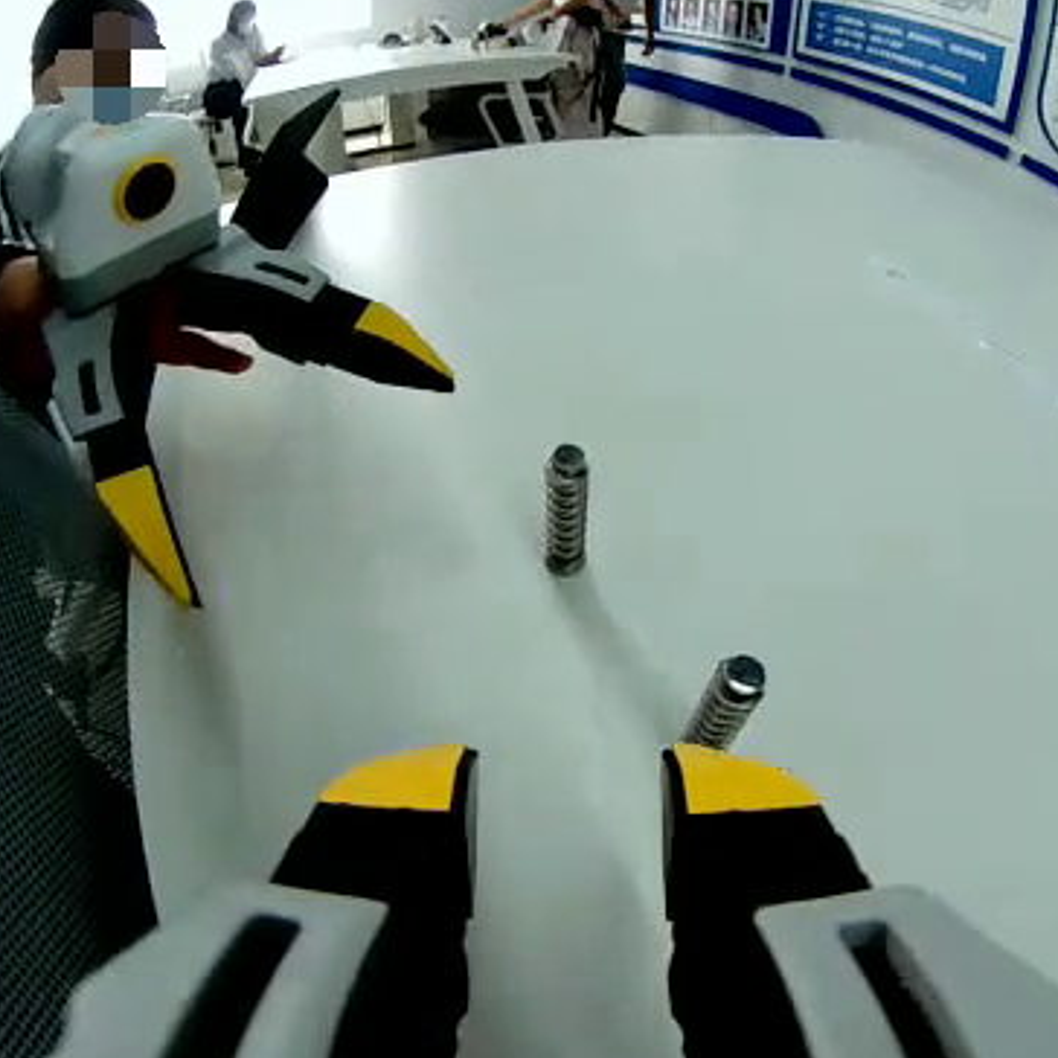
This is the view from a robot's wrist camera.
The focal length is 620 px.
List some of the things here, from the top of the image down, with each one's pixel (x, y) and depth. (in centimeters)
- white desk: [277, 91]; 158.5 cm
- metal spring bolt: [568, 472]; 20.9 cm
- metal spring bolt: [736, 687]; 14.9 cm

